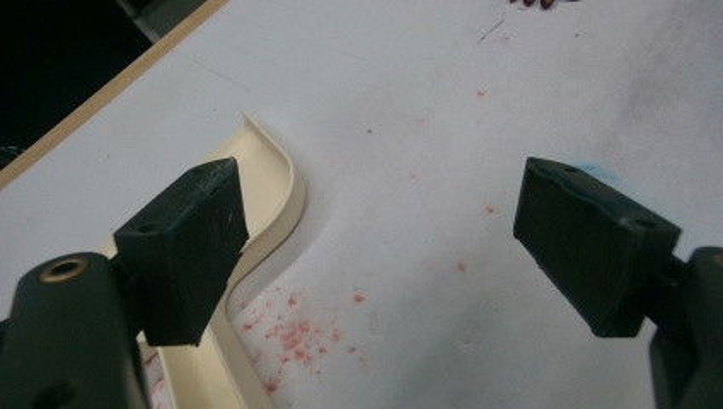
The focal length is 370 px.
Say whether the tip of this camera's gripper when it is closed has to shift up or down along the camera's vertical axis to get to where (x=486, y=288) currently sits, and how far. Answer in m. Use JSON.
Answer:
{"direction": "down", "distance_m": 0.038}

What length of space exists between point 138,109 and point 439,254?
11.77 inches

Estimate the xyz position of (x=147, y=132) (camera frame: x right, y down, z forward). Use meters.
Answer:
(-0.173, -0.059, 0.298)

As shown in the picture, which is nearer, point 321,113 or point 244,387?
point 244,387

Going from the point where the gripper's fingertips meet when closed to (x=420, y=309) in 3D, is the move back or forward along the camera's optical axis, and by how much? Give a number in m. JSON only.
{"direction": "forward", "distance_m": 0.042}

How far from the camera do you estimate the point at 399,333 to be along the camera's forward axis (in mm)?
148

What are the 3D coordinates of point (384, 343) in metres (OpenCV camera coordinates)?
(0.009, 0.055, 0.148)

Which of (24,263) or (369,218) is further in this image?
(24,263)

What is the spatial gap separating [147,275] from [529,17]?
0.777ft

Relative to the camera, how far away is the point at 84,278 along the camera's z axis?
6.5 cm

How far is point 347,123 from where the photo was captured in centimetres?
22.2

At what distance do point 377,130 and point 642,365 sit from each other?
0.508 feet

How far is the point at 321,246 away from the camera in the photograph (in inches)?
7.18

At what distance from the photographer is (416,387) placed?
0.445 ft

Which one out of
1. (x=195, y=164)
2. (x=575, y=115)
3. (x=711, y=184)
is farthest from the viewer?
(x=195, y=164)

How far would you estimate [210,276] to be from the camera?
0.280ft

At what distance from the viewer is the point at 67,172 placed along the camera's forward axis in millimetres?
305

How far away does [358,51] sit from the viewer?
25.7 cm

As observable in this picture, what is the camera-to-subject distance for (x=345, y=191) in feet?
0.64

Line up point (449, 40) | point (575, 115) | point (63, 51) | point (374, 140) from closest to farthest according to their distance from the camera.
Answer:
point (575, 115) < point (374, 140) < point (449, 40) < point (63, 51)

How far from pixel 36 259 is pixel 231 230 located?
0.819ft

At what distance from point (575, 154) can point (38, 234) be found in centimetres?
35.4

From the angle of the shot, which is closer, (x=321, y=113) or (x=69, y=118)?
(x=321, y=113)

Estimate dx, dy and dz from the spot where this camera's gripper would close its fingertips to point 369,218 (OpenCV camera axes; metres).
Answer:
(-0.001, 0.012, 0.074)

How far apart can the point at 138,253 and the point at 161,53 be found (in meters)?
0.43

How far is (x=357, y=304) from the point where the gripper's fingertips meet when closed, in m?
0.07

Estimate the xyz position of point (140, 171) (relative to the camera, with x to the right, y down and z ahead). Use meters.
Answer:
(-0.163, -0.025, 0.271)
